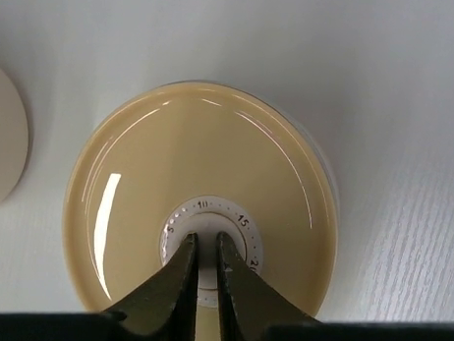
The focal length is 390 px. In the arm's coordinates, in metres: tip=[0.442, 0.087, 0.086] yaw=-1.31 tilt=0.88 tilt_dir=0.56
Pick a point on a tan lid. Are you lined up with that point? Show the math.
Tan lid: at (188, 141)
Spot straight below the gripper: (207, 241)
Error right in the picture ≈ -0.006 m
Error up in the picture ≈ 0.039 m
Picture right, in the arm's axes = (cos(yaw), sin(yaw)) = (cos(-1.31), sin(-1.31)) = (0.258, -0.966)
Picture up, in the arm's axes = (-sin(yaw), cos(yaw)) = (0.966, 0.258)
Move = error right * picture right + error up * picture up = -0.006 * (0.258, -0.966) + 0.039 * (0.966, 0.258) = (0.036, 0.016) m
Target = tip + move = (0.442, 0.087) + (0.036, 0.016) = (0.478, 0.103) m
Distance to move = sqrt(0.036^2 + 0.016^2) = 0.039 m
Lined up (within 0.02 m)? 0.039 >= 0.02, so no
